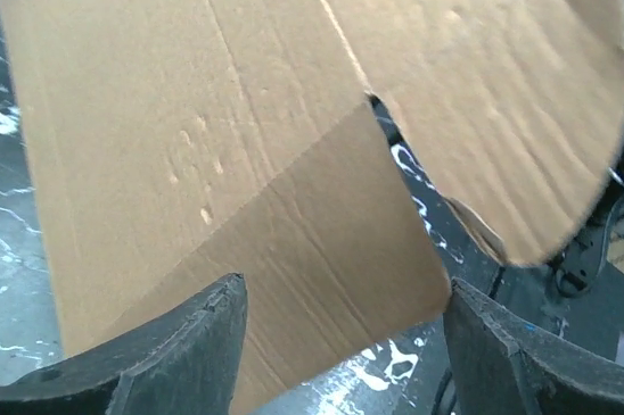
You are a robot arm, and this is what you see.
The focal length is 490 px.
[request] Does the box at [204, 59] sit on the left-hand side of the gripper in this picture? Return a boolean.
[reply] True
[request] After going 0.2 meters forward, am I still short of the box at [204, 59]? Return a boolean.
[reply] False
